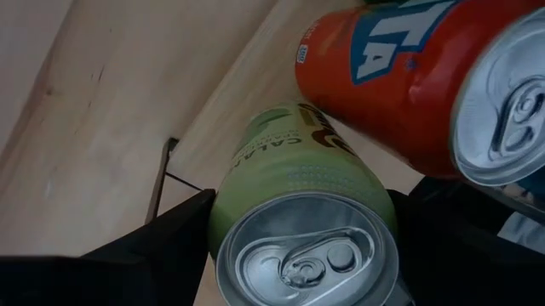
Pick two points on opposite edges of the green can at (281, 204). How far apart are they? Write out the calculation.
Real span: about 5.7 cm
Edges: (213, 204), (392, 204)
Span in pixels = 392 - 213 = 179 px
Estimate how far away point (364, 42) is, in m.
0.11
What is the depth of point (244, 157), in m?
0.10
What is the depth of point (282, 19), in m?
0.17
